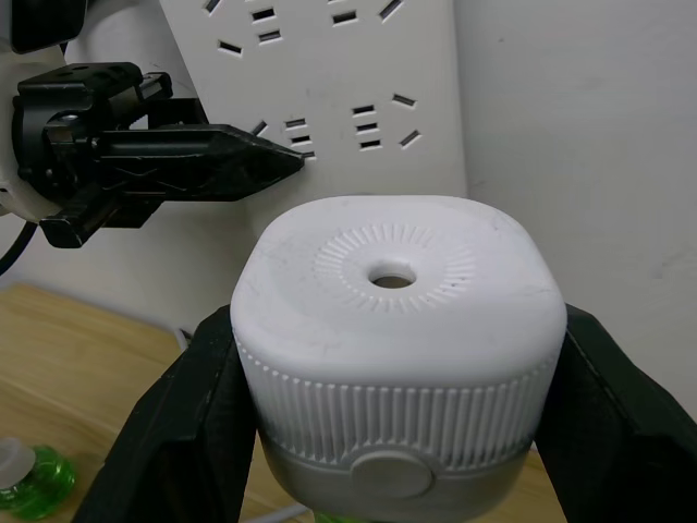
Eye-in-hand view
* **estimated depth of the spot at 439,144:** 6.3 in
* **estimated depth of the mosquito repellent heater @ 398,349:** 2.4 in
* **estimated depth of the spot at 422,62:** 5.6 in
